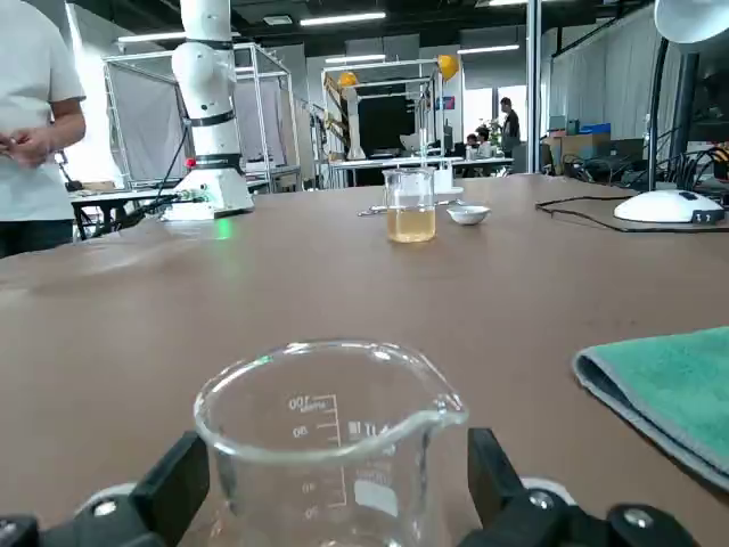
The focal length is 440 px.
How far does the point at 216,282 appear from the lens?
49.6cm

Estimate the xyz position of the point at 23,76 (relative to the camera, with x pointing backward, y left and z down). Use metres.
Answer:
(-1.139, 0.890, -0.516)

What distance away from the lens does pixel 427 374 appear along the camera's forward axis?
199 mm

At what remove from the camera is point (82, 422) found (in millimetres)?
232

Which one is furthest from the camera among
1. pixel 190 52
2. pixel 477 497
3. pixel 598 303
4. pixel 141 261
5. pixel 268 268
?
pixel 190 52

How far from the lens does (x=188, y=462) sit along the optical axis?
137 mm

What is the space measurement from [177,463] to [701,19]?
722 mm

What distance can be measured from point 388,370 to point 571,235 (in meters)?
0.50

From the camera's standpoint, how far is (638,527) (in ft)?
0.31

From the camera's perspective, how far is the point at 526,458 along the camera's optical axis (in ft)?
0.60

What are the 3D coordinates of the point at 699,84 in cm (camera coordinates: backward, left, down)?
(-122.1, -93.0, -53.1)

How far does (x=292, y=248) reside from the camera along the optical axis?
65.1cm

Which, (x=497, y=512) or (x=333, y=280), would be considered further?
(x=333, y=280)

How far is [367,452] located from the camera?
0.430 ft

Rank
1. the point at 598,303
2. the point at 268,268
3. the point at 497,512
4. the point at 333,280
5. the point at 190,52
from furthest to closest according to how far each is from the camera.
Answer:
1. the point at 190,52
2. the point at 268,268
3. the point at 333,280
4. the point at 598,303
5. the point at 497,512

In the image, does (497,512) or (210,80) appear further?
(210,80)

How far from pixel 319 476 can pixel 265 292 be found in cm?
32.9

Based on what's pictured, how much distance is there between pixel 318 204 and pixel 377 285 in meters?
0.82

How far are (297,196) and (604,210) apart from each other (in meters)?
1.01

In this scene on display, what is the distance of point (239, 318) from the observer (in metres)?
0.37

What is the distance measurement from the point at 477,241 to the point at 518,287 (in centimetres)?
22.1

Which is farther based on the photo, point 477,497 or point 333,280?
point 333,280

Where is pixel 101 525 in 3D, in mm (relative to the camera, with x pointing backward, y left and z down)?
(-99, 60, 57)
